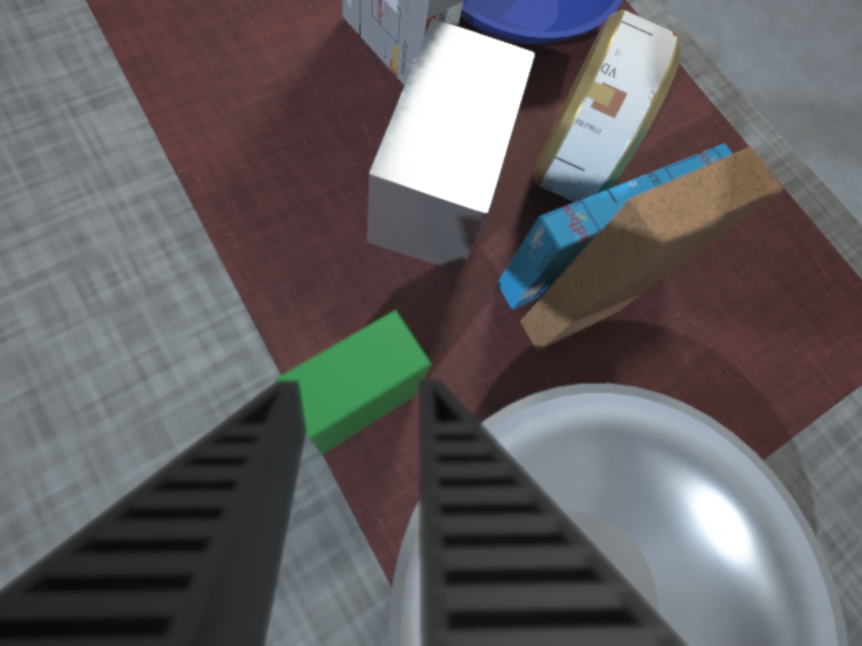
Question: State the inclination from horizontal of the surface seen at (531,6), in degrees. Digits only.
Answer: 0

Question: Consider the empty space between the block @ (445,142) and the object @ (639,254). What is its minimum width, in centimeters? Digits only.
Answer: 3.9

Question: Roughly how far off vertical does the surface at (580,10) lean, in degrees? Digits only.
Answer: 49

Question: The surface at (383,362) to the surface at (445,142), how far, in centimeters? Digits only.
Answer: 10.0

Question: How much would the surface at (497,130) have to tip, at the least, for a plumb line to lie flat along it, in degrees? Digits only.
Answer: 90

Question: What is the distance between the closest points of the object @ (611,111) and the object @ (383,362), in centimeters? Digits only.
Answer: 10.7

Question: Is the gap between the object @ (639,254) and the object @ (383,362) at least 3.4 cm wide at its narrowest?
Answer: yes

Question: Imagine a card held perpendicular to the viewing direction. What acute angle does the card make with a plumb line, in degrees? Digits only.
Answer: 70

